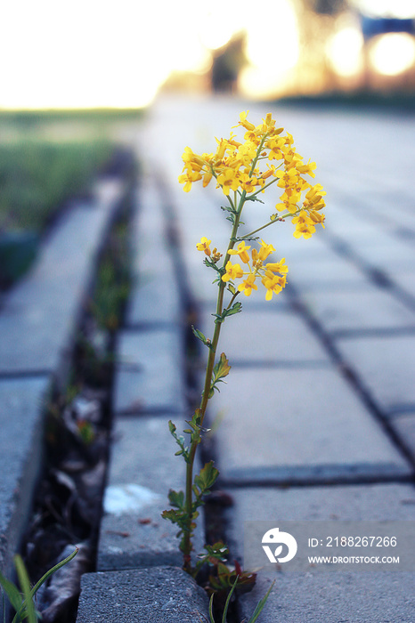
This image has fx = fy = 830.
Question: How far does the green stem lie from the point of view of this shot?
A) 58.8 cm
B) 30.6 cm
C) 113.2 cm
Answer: A) 58.8 cm

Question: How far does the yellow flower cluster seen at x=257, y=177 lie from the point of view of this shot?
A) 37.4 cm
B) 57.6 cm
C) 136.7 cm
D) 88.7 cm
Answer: B) 57.6 cm

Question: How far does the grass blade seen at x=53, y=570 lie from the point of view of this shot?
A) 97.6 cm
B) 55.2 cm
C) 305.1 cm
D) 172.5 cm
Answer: B) 55.2 cm

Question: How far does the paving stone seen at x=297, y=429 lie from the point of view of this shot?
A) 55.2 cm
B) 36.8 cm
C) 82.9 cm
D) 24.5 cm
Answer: C) 82.9 cm

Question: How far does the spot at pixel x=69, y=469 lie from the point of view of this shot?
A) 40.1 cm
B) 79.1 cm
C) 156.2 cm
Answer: B) 79.1 cm

